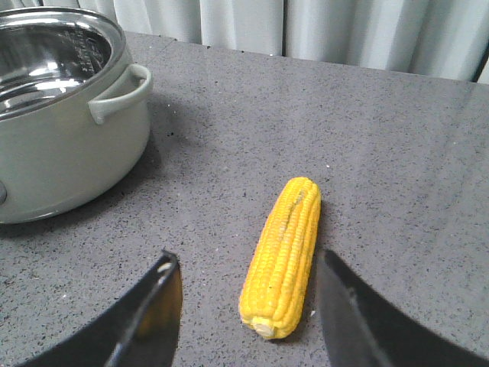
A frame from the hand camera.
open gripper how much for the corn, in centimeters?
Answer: 4.7 centimetres
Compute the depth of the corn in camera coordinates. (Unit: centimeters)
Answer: 29.8 centimetres
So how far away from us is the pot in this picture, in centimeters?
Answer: 33.3 centimetres
